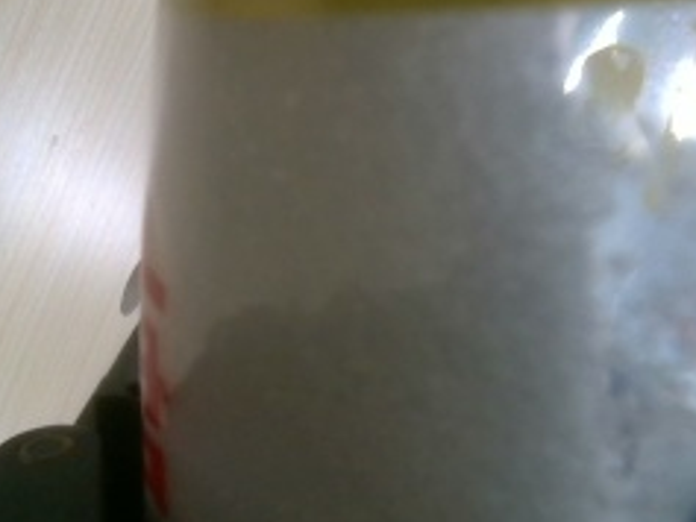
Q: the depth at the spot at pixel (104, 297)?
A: The camera is 42.0 centimetres from the spot at pixel (104, 297).
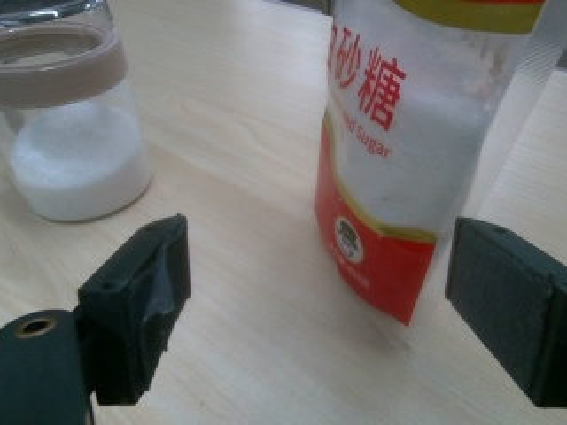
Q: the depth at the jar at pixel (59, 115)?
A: The camera is 18.9 centimetres from the jar at pixel (59, 115).
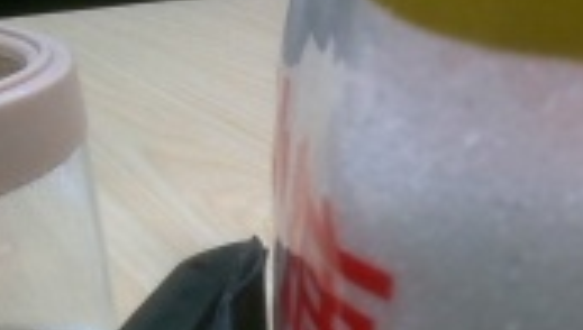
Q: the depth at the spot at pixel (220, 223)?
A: The camera is 30.2 centimetres from the spot at pixel (220, 223).
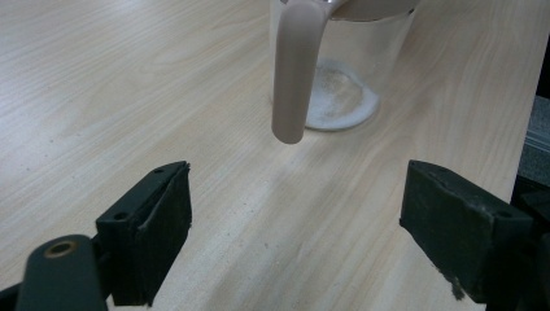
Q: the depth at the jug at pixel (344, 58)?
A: The camera is 14.6 centimetres from the jug at pixel (344, 58).
